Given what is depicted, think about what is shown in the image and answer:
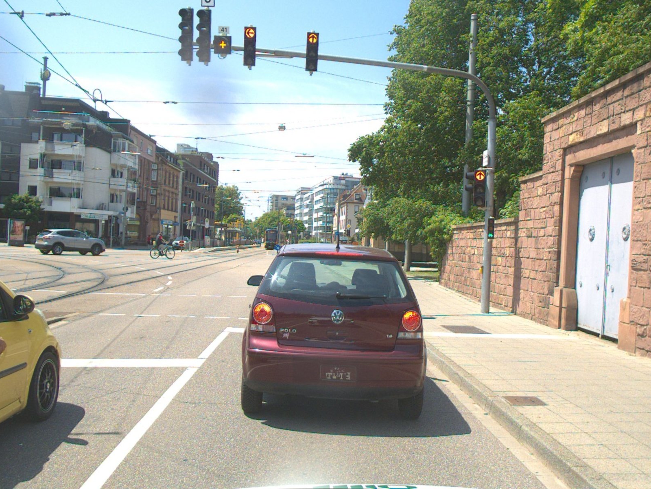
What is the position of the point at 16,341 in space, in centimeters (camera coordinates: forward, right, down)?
(486, -228, 68)

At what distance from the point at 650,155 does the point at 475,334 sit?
382 centimetres

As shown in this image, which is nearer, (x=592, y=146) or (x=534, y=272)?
(x=592, y=146)

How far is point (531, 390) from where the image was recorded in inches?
263

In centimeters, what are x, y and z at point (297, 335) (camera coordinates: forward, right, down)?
(538, -23, 71)

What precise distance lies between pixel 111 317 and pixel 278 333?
7.52 m

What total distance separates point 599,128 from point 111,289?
1360 cm

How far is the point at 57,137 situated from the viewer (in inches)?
2890

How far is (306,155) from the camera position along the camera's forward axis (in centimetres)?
5855

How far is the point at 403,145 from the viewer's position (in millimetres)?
25413

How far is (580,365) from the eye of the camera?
26.3ft

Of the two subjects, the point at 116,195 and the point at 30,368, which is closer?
the point at 30,368

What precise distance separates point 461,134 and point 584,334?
16.4m

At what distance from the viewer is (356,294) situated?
540 centimetres

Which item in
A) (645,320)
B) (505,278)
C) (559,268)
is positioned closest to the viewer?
(645,320)

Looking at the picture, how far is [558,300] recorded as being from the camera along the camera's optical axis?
40.0 ft

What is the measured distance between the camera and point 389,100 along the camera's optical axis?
91.2ft

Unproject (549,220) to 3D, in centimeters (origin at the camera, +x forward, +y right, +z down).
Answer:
(1284, 439, -44)

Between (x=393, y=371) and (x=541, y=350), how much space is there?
4.70 metres

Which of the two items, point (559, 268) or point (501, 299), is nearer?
point (559, 268)

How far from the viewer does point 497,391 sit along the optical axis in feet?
21.2

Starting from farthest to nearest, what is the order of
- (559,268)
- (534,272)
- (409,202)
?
(409,202) → (534,272) → (559,268)

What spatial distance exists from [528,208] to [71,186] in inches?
2547
